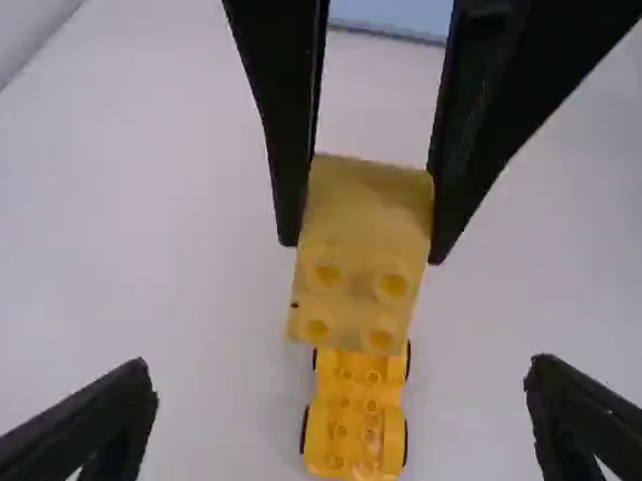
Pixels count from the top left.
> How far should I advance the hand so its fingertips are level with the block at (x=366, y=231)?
Looks like 2 centimeters.
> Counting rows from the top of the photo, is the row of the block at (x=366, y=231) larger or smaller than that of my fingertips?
The row number is smaller for the block at (x=366, y=231).
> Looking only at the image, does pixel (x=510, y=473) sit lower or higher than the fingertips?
Pixel (x=510, y=473) is lower in the image.
